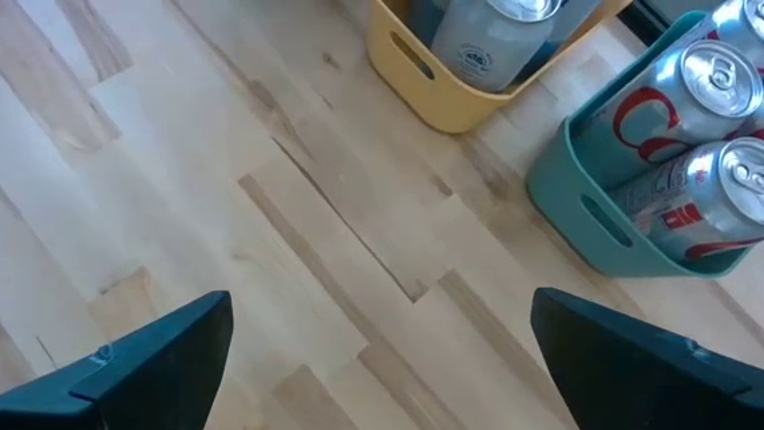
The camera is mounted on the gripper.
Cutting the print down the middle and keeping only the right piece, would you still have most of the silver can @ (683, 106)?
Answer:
yes
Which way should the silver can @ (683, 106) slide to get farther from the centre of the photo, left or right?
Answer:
right
